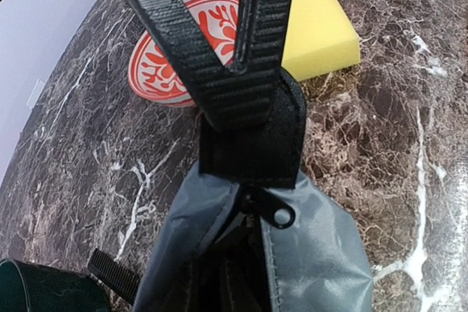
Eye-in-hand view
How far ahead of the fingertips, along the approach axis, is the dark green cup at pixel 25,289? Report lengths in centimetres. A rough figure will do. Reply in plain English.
2 cm or so.

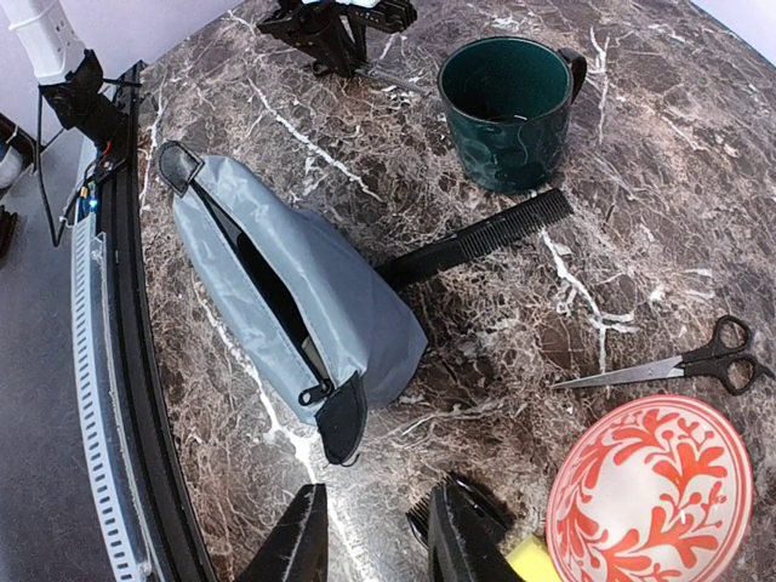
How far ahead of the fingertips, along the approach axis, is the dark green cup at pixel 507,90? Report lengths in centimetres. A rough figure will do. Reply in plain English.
26 cm or so.

